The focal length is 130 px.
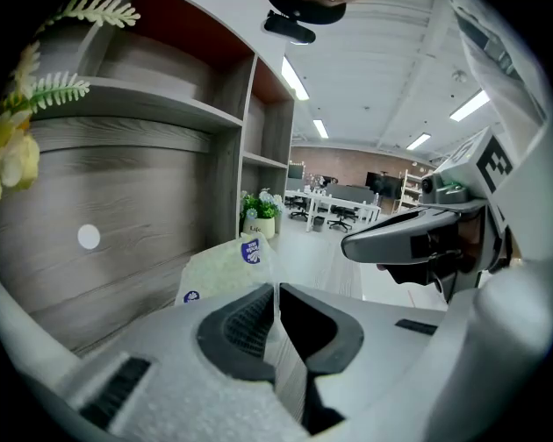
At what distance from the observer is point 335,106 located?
246.6cm

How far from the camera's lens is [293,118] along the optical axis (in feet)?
1.36

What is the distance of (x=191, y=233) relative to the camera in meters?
0.33

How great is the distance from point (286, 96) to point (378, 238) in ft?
1.78

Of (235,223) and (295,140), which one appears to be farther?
(295,140)

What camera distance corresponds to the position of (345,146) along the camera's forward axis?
4.33 m

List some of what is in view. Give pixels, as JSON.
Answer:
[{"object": "pack", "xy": [224, 270]}]

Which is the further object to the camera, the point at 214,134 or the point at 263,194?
the point at 263,194

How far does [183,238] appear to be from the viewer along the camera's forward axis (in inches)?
12.31

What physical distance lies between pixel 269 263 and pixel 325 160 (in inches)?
217.15

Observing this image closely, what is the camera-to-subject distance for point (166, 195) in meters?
0.25

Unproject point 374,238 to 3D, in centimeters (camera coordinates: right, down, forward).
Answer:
(8.6, 1.6, 10.1)

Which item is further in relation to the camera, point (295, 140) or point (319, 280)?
point (295, 140)

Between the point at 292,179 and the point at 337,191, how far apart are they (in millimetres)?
922

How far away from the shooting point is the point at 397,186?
390.2 cm

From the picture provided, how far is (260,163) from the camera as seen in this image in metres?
0.39

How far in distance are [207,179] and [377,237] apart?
1.230 feet

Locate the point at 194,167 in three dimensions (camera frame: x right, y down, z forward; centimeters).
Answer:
(-20.7, -13.6, 29.0)
